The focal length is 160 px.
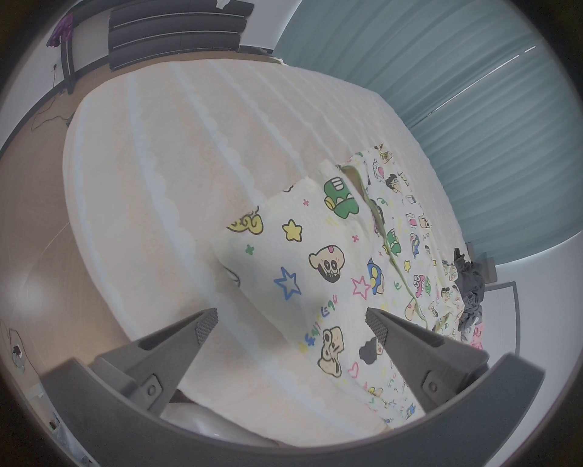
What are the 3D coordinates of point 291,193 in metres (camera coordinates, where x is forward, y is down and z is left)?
(0.167, -0.044, -0.001)

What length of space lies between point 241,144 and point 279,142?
0.052 meters

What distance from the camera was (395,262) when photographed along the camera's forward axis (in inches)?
8.45

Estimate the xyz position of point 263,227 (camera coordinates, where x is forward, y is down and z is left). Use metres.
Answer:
(0.138, -0.006, 0.024)

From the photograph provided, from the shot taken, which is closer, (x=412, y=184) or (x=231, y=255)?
(x=231, y=255)

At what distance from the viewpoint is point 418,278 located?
0.249 meters

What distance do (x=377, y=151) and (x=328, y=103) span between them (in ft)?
0.548

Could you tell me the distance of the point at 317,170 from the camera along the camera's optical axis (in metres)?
0.200

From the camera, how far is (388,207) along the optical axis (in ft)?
0.836

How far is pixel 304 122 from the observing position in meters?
0.230

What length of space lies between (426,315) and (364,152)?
1.178 ft

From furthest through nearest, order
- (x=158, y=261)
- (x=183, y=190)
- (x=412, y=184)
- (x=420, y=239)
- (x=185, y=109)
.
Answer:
(x=412, y=184)
(x=420, y=239)
(x=185, y=109)
(x=183, y=190)
(x=158, y=261)

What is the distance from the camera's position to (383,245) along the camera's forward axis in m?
0.214

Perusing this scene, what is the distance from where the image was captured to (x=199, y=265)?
10.6cm

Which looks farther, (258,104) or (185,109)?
(258,104)

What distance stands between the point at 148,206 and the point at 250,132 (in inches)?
5.57

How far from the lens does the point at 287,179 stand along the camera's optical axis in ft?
0.563

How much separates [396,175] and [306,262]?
36.9cm

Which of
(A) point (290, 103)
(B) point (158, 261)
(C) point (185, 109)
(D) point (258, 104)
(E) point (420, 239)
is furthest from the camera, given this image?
(E) point (420, 239)

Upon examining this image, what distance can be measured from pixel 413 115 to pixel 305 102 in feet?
4.427

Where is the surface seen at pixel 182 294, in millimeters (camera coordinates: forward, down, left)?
(96, 43, 78)

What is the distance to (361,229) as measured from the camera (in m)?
0.195

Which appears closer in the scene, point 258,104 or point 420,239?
point 258,104
